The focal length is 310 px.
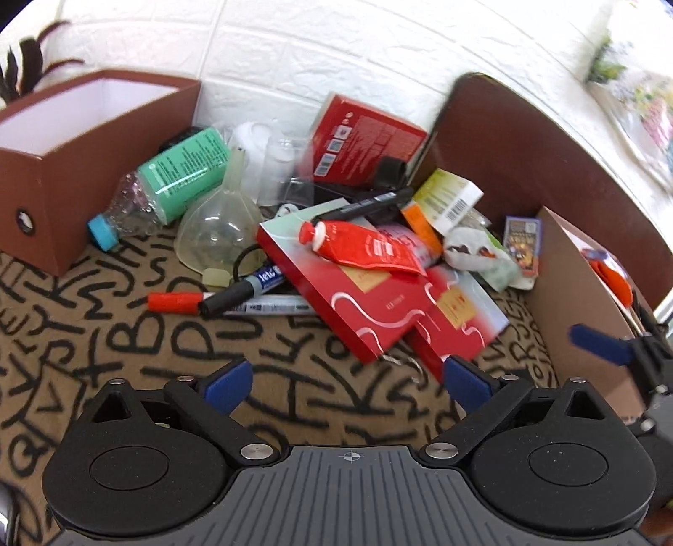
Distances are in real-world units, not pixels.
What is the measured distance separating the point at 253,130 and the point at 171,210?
13.2 centimetres

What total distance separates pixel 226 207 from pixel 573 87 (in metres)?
0.50

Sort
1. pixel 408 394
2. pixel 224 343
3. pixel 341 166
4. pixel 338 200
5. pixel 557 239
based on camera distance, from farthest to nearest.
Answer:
pixel 557 239 > pixel 341 166 > pixel 338 200 > pixel 408 394 > pixel 224 343

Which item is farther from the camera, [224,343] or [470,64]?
[470,64]

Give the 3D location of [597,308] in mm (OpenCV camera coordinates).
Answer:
(294, 27, 286)

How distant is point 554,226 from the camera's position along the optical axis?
0.39m

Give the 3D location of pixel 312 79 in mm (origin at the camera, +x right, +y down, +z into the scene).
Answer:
(-45, -259, 333)

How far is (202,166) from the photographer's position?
230 mm

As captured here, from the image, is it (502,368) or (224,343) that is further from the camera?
(502,368)

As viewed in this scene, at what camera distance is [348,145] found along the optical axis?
0.32 meters

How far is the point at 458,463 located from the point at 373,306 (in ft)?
0.58

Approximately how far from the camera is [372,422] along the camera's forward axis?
8.07 inches

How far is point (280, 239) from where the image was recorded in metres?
0.24

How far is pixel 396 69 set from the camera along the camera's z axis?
12.82 inches

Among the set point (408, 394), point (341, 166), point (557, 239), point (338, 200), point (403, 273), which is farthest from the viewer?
point (557, 239)

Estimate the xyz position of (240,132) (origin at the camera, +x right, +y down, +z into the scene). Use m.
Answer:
(-0.115, -0.163, 0.293)

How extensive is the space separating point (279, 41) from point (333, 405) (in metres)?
0.40

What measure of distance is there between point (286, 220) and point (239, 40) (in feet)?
0.89

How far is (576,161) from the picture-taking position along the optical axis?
36.9 centimetres

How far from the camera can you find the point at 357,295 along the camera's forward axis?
23.2 cm

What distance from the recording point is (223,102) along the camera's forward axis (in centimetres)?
34.3

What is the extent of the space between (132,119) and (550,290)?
0.52 m
